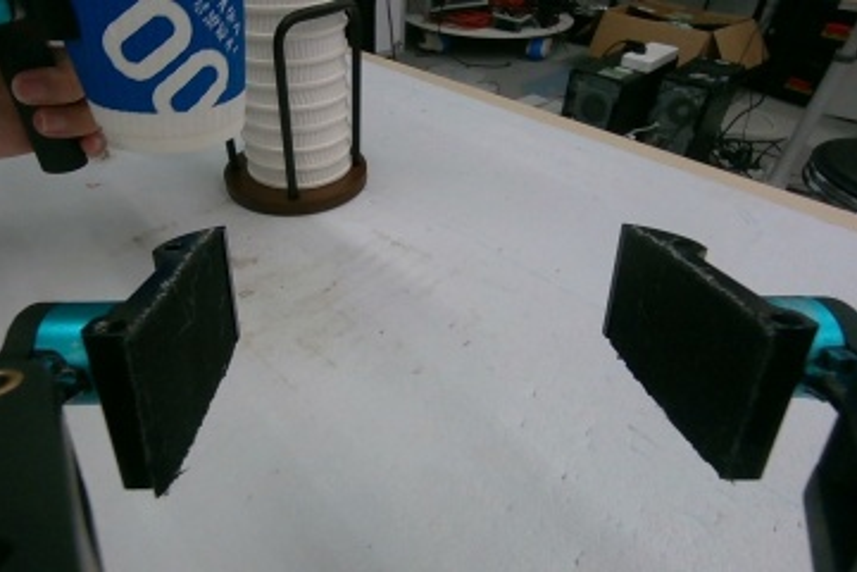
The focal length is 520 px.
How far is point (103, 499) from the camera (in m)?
0.201
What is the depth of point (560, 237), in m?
0.343
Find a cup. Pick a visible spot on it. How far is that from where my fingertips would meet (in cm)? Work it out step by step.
Where the fingertips would meet: at (421, 315), depth ≈ 11.2 cm
Cup: at (158, 48), depth ≈ 17.3 cm
Forward = object depth - fingertip depth = 17.3 - 11.2 = 6.1 cm
Right of the fingertips ≈ -8.4 cm
Down from the fingertips ≈ -8.6 cm
Straight-line distance = √(forward² + right² + down²) = √(6.1² + (-8.4)² + (-8.6)²) = 13.5 cm
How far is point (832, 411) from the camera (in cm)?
23.6
